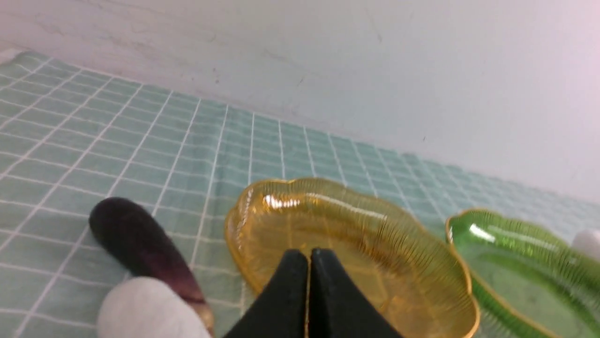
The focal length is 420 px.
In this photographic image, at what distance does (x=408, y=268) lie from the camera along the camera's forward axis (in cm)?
46.7

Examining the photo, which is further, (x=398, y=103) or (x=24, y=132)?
(x=398, y=103)

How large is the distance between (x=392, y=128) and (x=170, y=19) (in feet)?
1.44

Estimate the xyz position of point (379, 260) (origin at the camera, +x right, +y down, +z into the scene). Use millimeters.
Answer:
(87, 96, 472)

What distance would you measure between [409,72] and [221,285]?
1.799 feet

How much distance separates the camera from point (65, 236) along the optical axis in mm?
356

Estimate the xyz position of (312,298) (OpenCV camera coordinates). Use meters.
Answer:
(0.003, 0.029, 0.099)

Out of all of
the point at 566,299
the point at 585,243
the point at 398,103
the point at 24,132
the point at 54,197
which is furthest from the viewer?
the point at 398,103

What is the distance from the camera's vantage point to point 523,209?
76.5 cm

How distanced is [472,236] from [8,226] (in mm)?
507

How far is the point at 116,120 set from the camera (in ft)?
1.86

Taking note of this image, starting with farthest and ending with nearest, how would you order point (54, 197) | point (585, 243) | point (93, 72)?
1. point (93, 72)
2. point (585, 243)
3. point (54, 197)

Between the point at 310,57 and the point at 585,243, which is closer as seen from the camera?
the point at 585,243

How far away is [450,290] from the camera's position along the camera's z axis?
42.5 centimetres

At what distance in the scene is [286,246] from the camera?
17.31 inches

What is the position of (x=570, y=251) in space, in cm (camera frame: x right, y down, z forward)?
(36.1, 10.4, 57.1)

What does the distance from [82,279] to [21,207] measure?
0.338ft

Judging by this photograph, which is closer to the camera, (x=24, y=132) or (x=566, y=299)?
(x=24, y=132)

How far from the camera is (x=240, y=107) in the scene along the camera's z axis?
0.77 meters

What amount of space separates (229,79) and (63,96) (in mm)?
267

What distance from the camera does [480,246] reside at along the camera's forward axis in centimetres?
55.6

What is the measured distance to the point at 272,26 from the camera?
706 millimetres

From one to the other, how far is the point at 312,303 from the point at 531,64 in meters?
0.81
